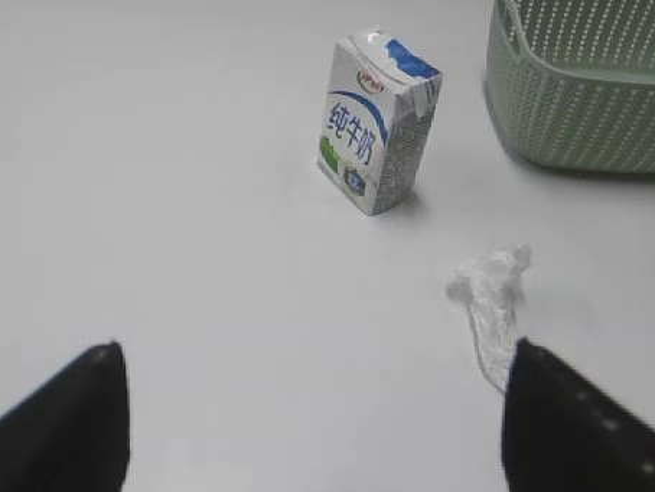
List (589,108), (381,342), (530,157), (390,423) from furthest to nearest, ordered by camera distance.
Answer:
(530,157) > (589,108) > (381,342) > (390,423)

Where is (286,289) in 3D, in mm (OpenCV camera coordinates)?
(-25, 27, 436)

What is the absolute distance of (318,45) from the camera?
62.8cm

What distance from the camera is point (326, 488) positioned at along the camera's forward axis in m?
0.353

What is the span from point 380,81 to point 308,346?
0.162 metres

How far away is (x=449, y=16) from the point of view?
688 millimetres

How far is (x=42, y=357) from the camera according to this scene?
38.4cm

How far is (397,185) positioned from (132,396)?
220 mm

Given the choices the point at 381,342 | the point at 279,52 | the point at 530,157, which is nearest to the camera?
the point at 381,342

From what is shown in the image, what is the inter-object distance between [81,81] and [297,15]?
218mm

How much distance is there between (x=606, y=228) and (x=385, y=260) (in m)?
0.164

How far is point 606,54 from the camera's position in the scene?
618 millimetres

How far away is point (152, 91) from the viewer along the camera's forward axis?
0.556 m

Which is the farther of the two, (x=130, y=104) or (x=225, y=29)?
(x=225, y=29)

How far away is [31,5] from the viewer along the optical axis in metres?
0.624

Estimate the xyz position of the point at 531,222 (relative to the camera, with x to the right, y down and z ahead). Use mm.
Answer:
(142, -16, 501)

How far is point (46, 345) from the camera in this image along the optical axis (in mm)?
390

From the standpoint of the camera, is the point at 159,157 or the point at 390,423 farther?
the point at 159,157

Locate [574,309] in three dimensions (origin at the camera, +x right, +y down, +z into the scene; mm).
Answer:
(154, 39, 451)

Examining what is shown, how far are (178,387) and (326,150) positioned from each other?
19.8cm

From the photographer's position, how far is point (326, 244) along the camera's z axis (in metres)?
0.464

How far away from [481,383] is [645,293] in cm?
14.0
